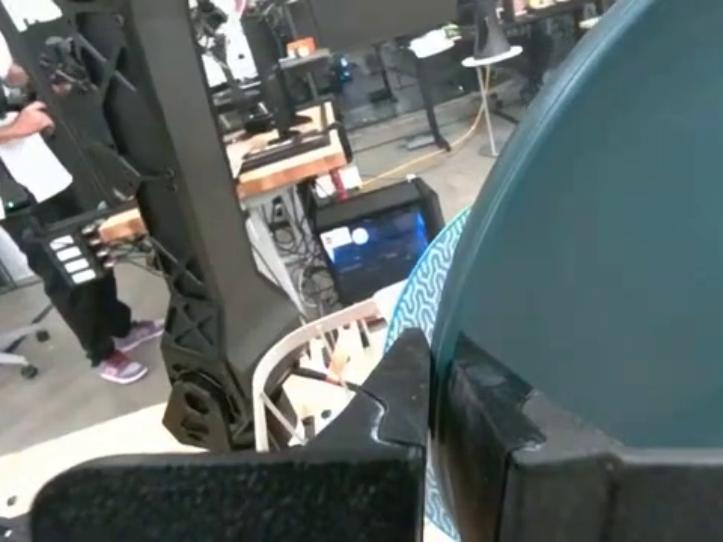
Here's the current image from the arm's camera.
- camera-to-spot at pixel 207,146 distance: 26 cm
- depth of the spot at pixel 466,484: 8 cm
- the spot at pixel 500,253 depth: 10 cm
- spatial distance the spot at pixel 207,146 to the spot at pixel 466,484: 23 cm
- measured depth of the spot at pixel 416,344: 10 cm
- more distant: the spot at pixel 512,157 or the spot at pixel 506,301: The spot at pixel 506,301
